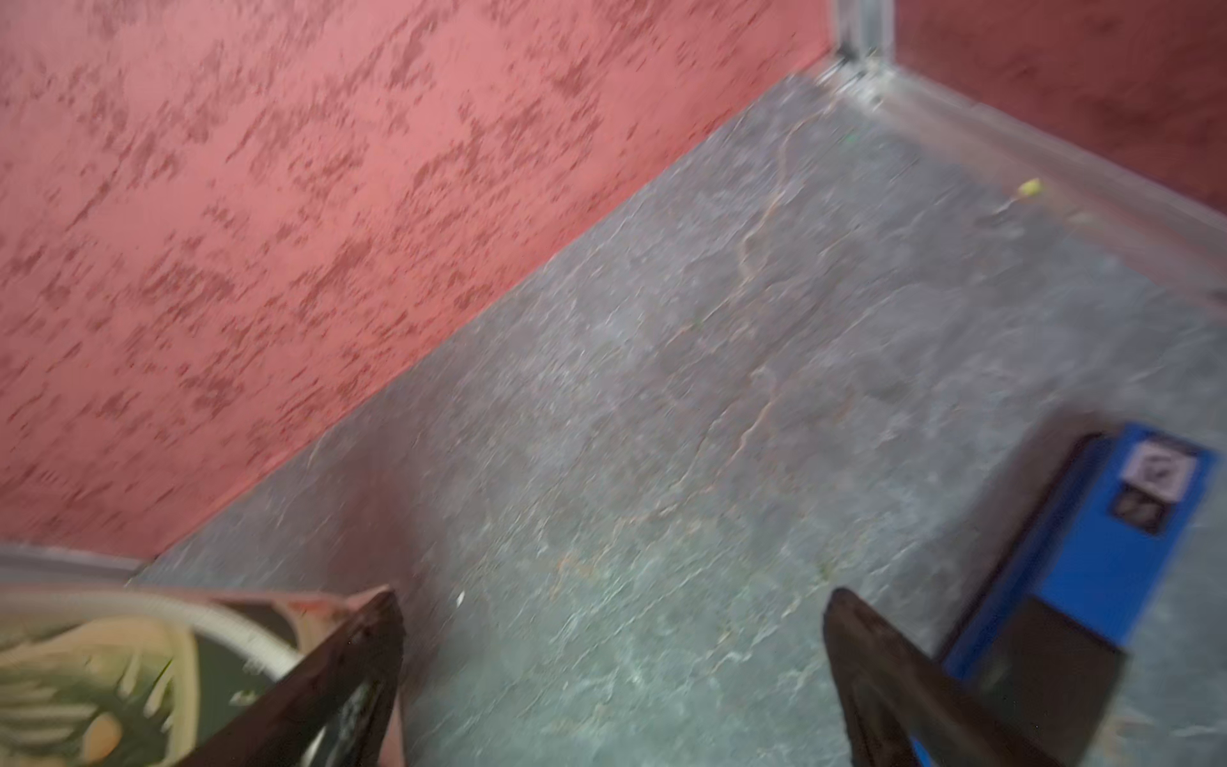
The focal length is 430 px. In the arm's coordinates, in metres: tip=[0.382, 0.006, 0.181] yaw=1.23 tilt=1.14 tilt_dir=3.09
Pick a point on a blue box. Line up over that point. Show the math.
Blue box: at (1115, 530)
Where the gripper would land: (787, 660)
Error right in the picture ≈ 0.126 m
Error up in the picture ≈ 0.032 m
Picture right, in the arm's axes = (cos(yaw), sin(yaw)) = (cos(1.23), sin(1.23)) = (0.334, 0.942)
Picture up, in the arm's axes = (-sin(yaw), cos(yaw)) = (-0.942, 0.334)
Move = error right × picture right + error up × picture up = 0.126 × (0.334, 0.942) + 0.032 × (-0.942, 0.334) = (0.012, 0.129) m
New position = tip + move = (0.382, 0.006) + (0.012, 0.129) = (0.394, 0.135) m
Length of the move = √(0.012² + 0.129²) = 0.130 m
Lined up to begin with (within 0.02 m)? 0.130 ≥ 0.02, so no
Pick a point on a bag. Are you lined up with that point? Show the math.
Bag: at (100, 677)
Where the gripper would land: (787, 660)
Error right in the picture ≈ -0.258 m
Error up in the picture ≈ -0.012 m
Picture right, in the arm's axes = (cos(yaw), sin(yaw)) = (cos(1.23), sin(1.23)) = (0.334, 0.942)
Picture up, in the arm's axes = (-sin(yaw), cos(yaw)) = (-0.942, 0.334)
Move = error right × picture right + error up × picture up = -0.258 × (0.334, 0.942) + (-0.012) × (-0.942, 0.334) = (-0.075, -0.247) m
New position = tip + move = (0.382, 0.006) + (-0.075, -0.247) = (0.307, -0.241) m
Length of the move = √((-0.075)² + (-0.247)²) = 0.258 m
Lined up (within 0.02 m)? 0.258 ≥ 0.02, so no
